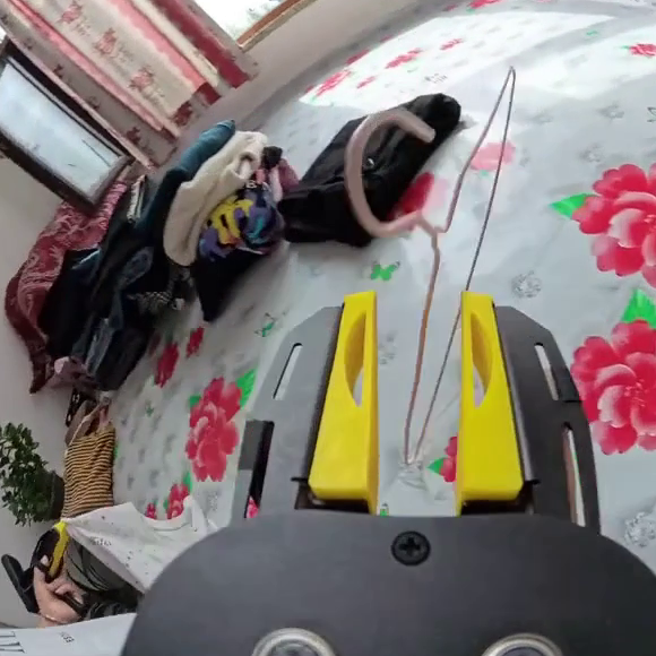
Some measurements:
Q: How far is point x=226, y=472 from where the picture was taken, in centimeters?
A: Looking through the camera, point x=226, y=472 is about 52.1 cm away.
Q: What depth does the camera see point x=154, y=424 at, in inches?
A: In camera coordinates, point x=154, y=424 has a depth of 31.4 in.
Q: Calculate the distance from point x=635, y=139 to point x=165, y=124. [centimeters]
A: Point x=635, y=139 and point x=165, y=124 sit about 210.2 cm from each other.
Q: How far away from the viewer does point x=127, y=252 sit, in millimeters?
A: In this image, the depth of point x=127, y=252 is roughly 727 mm.
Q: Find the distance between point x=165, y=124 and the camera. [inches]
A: Looking through the camera, point x=165, y=124 is about 60.4 in away.
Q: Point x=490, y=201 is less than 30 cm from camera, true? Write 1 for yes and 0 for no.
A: 0
